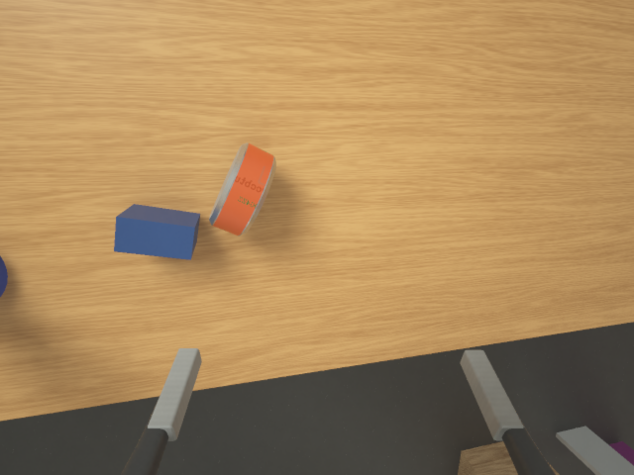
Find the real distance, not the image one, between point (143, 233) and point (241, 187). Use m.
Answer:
0.101
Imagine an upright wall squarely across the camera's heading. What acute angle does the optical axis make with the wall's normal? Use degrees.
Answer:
69
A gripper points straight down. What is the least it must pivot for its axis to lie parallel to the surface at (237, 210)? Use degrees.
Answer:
73
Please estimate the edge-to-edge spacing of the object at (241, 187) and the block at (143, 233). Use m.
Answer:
0.013
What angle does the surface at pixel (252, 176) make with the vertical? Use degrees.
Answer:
64
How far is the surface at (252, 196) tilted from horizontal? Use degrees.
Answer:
5
